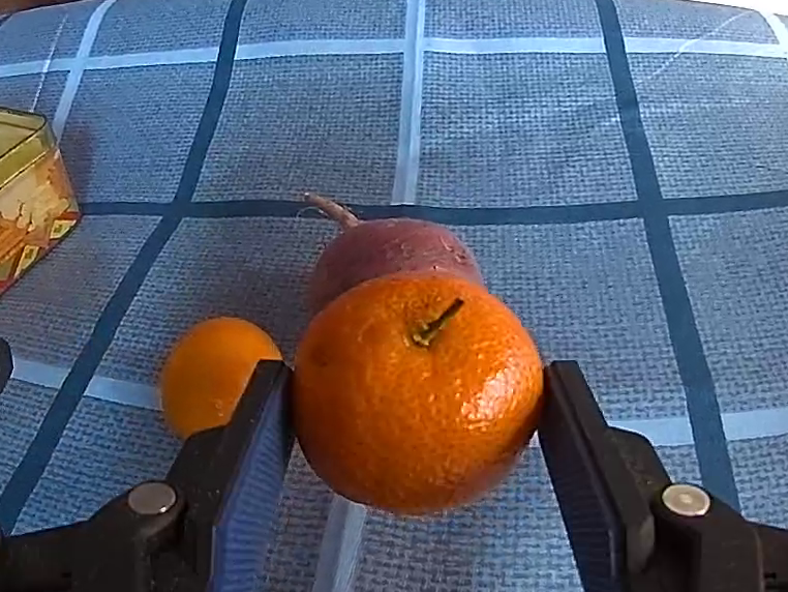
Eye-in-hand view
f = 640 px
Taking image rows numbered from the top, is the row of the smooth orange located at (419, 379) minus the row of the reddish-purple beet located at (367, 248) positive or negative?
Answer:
positive
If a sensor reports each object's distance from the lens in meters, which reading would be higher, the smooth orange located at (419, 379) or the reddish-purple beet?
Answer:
the reddish-purple beet
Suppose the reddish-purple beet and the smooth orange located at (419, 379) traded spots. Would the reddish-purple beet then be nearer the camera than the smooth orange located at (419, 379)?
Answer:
yes
